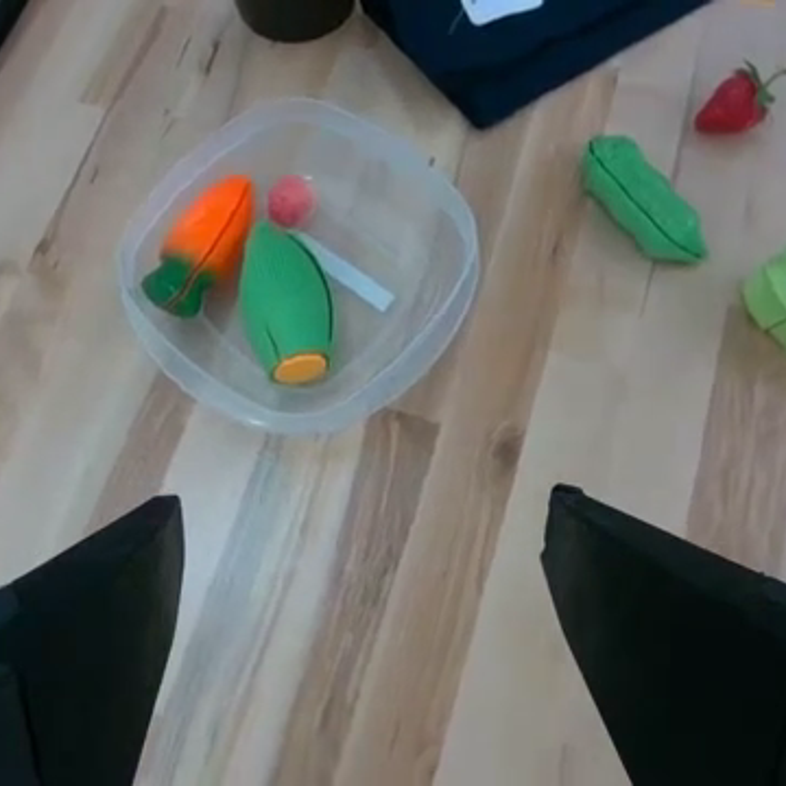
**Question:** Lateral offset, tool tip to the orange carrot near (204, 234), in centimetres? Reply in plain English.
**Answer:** Seen from the wrist camera, the orange carrot near (204, 234) is offset from the fingertips by 5.9 centimetres left.

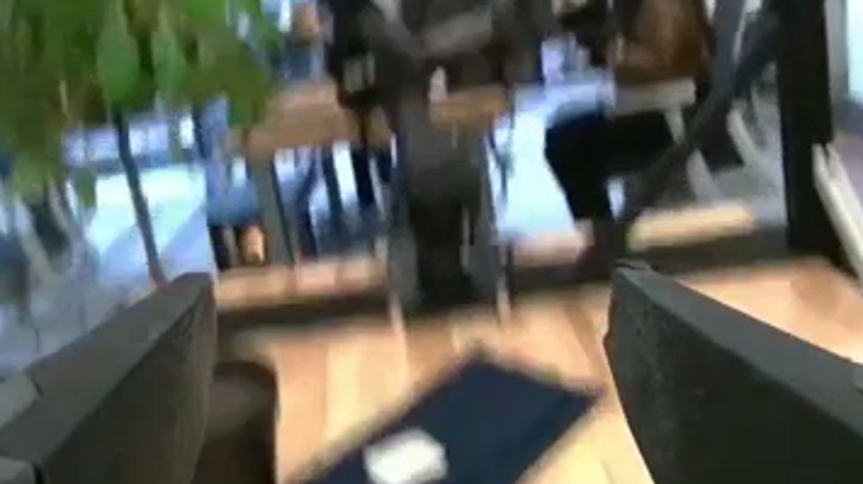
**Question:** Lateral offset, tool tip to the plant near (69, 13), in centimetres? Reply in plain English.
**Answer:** Seen from the wrist camera, the plant near (69, 13) is offset from the fingertips by 14.7 centimetres left.

